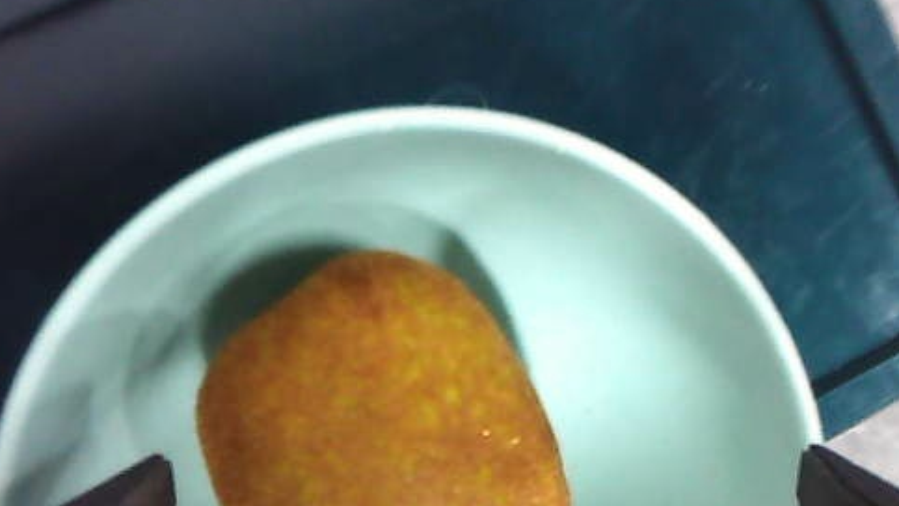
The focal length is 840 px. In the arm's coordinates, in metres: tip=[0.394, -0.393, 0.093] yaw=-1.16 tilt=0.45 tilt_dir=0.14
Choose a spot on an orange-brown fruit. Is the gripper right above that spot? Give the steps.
Orange-brown fruit: at (386, 458)
Where the gripper would land: (482, 455)
Error right in the picture: about -0.016 m
Error up in the picture: about 0.000 m
Picture right, in the arm's axes = (cos(yaw), sin(yaw)) = (cos(-1.16), sin(-1.16)) = (0.399, -0.917)
Picture up, in the arm's axes = (-sin(yaw), cos(yaw)) = (0.917, 0.399)
Move = error right * picture right + error up * picture up = -0.016 * (0.399, -0.917) + 0.000 * (0.917, 0.399) = (-0.006, 0.015) m
New position = tip + move = (0.394, -0.393) + (-0.006, 0.015) = (0.388, -0.378) m
Distance to move = sqrt((-0.006)^2 + 0.015^2) = 0.016 m
Lined up (within 0.02 m)? 0.016 < 0.02, so yes
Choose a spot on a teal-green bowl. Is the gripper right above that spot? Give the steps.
Teal-green bowl: at (663, 328)
Where the gripper would land: (482, 455)
Error right in the picture: about 0.036 m
Error up in the picture: about 0.021 m
Picture right, in the arm's axes = (cos(yaw), sin(yaw)) = (cos(-1.16), sin(-1.16)) = (0.399, -0.917)
Picture up, in the arm's axes = (-sin(yaw), cos(yaw)) = (0.917, 0.399)
Move = error right * picture right + error up * picture up = 0.036 * (0.399, -0.917) + 0.021 * (0.917, 0.399) = (0.034, -0.025) m
New position = tip + move = (0.394, -0.393) + (0.034, -0.025) = (0.428, -0.418) m
Distance to move = sqrt(0.034^2 + (-0.025)^2) = 0.042 m
Lined up (within 0.02 m)? 0.042 >= 0.02, so no
